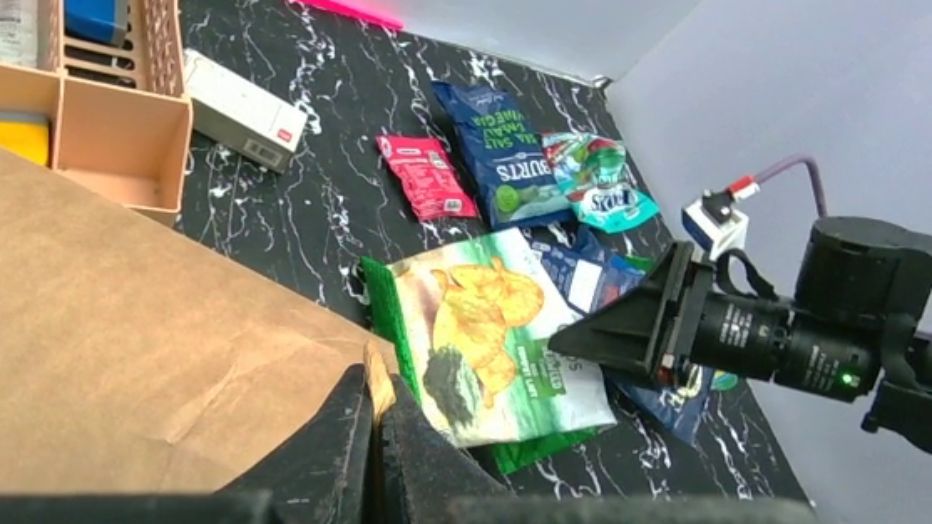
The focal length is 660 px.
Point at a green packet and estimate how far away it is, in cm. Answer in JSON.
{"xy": [469, 312], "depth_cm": 55.5}
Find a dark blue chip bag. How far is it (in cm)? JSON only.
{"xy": [521, 195], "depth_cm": 71.7}
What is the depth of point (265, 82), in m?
0.639
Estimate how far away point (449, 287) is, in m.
0.558
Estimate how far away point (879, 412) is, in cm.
40.1
